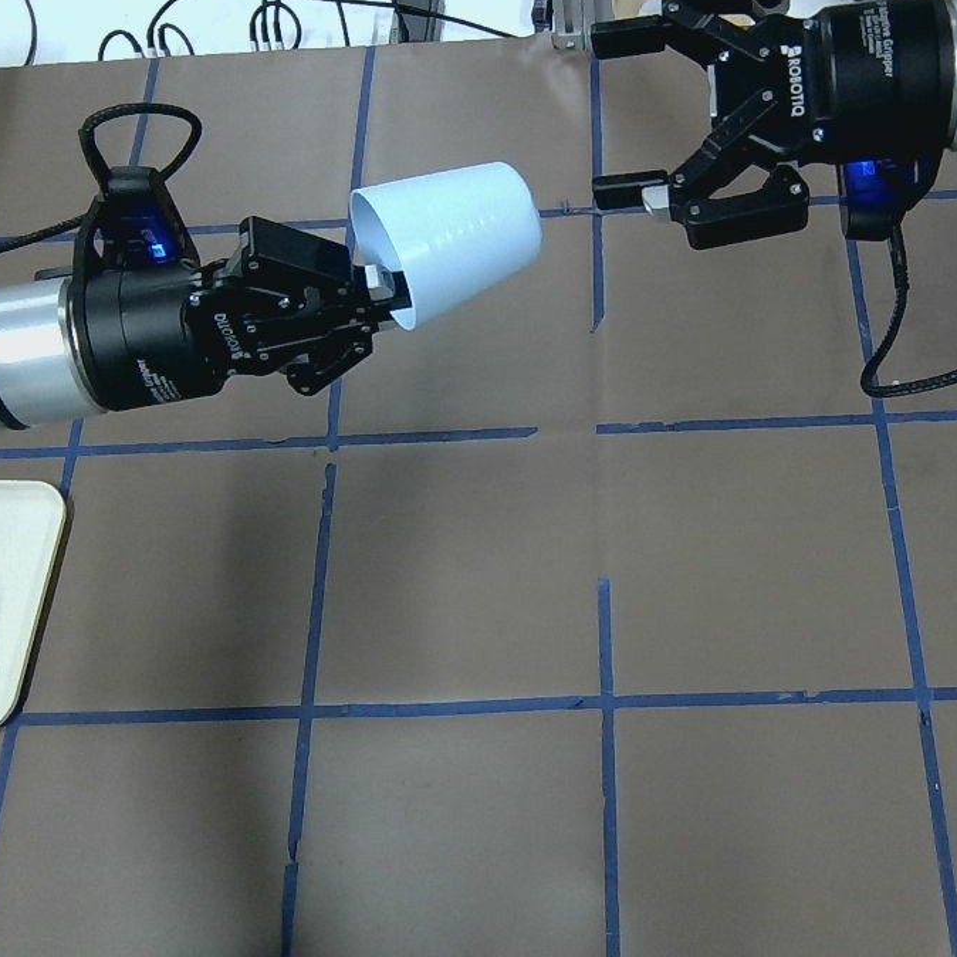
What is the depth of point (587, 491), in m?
0.862
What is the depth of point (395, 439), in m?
0.894
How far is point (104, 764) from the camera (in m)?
0.786
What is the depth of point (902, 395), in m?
0.872
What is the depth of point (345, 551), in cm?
84.7
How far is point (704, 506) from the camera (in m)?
0.850
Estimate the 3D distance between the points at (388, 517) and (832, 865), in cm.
44.9
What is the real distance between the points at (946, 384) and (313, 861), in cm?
65.3
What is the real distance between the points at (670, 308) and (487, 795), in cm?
46.2
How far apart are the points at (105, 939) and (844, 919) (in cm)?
54.3
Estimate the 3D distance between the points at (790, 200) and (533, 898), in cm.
53.6
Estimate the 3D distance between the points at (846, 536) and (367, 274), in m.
0.480
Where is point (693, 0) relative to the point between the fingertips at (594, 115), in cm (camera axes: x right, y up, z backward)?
5.2, 6.3, -0.7
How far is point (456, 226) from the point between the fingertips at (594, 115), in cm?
9.2
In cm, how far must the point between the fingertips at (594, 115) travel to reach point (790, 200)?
11.7
